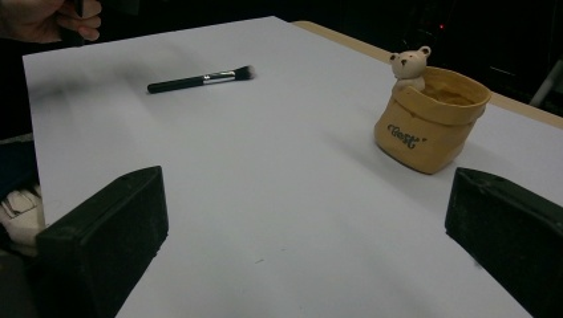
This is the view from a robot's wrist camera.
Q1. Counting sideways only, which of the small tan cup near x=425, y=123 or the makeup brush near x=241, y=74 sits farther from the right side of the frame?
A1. the makeup brush

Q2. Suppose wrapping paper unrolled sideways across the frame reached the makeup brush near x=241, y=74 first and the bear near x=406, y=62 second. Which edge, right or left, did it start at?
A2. left

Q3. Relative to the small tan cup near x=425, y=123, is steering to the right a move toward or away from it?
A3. toward

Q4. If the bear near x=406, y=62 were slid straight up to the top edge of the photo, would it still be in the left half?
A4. no

